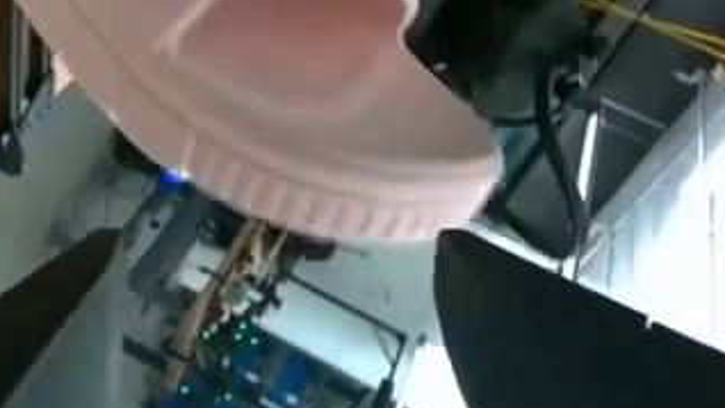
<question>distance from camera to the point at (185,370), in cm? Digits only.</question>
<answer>367.0</answer>
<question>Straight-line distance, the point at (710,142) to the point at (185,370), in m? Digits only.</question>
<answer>3.483</answer>
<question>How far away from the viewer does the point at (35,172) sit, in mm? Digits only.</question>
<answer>3041</answer>
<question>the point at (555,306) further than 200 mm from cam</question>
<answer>No.</answer>
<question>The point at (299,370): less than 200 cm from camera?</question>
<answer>No.</answer>
